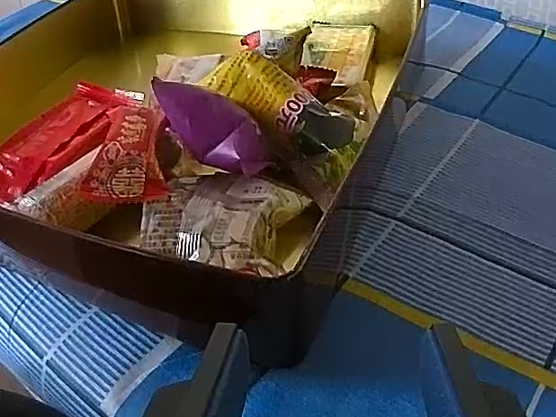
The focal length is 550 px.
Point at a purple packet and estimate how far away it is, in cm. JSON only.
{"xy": [218, 132], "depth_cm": 23.3}
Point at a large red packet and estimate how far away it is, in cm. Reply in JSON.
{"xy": [73, 128], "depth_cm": 29.2}
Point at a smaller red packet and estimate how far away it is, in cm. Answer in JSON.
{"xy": [122, 173], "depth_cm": 21.5}
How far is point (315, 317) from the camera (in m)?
0.204
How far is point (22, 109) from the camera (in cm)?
35.1
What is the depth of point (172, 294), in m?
0.185
